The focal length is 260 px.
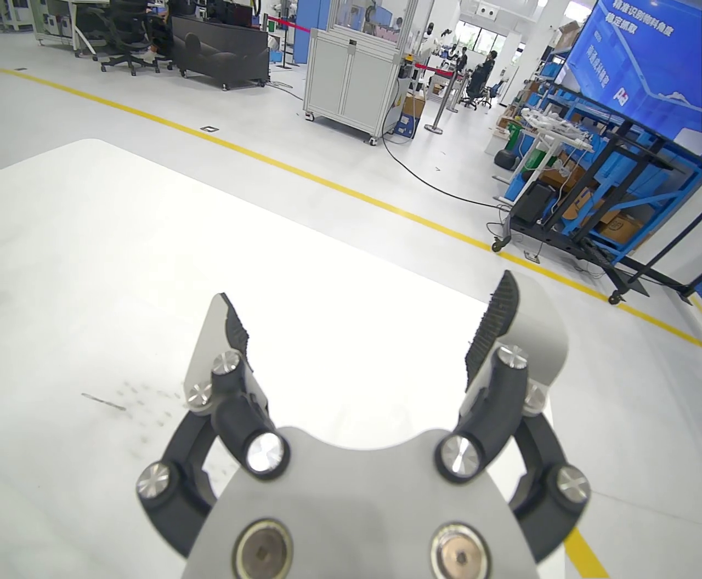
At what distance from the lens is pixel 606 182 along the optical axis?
72.99 inches

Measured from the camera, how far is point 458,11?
16.480 ft

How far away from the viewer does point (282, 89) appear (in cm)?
362.8

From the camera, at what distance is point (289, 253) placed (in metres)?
0.430

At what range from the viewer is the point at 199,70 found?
9.497 feet

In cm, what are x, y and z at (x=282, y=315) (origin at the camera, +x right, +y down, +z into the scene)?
(-10.0, 5.2, 34.5)

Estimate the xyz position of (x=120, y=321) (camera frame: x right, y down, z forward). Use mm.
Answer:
(-279, 53, 286)

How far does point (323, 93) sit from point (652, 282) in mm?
3631

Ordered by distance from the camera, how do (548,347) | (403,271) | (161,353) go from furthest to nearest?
(403,271) → (161,353) → (548,347)

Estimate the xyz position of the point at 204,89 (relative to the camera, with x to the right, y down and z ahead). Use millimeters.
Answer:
(-1825, -2189, 2906)

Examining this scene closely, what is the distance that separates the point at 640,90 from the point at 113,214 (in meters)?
2.445

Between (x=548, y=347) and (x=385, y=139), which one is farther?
(x=385, y=139)

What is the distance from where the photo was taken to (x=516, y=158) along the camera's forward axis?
3.574 m

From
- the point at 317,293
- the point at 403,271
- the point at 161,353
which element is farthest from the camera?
the point at 403,271

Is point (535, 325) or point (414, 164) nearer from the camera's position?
point (535, 325)

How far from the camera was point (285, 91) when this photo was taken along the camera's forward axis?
3.580 m

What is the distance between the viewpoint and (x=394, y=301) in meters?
0.410

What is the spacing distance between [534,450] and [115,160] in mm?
744

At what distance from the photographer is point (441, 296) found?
0.443 m

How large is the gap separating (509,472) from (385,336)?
0.202 metres

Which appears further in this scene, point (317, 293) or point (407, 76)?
point (407, 76)

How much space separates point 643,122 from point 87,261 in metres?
2.479

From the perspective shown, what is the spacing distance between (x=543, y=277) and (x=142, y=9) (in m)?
4.867
